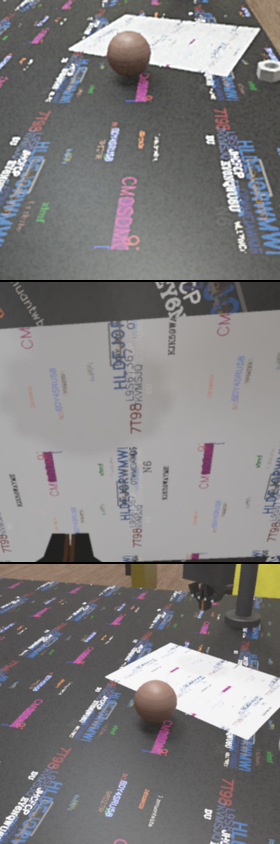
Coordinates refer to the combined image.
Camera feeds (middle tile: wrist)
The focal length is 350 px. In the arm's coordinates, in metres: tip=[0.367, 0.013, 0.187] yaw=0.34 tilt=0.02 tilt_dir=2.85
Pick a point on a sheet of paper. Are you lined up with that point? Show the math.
Sheet of paper: pixel (134, 433)
Spot straight below the gripper: (84, 412)
Offset right in the picture ≈ 0.034 m
Offset up in the picture ≈ -0.016 m
Picture right, in the arm's axes = (cos(yaw), sin(yaw)) = (cos(0.34), sin(0.34)) = (0.943, 0.333)
Picture up, in the arm's axes = (-sin(yaw), cos(yaw)) = (-0.333, 0.943)
Move = offset right × picture right + offset up × picture up = 0.034 × (0.943, 0.333) + (-0.016) × (-0.333, 0.943) = (0.037, -0.004) m
Target = tip + move = (0.367, 0.013) + (0.037, -0.004) = (0.404, 0.009) m
Length of the move = √(0.037² + (-0.004)²) = 0.037 m
Lined up (within 0.02 m)? 0.037 ≥ 0.02, so no
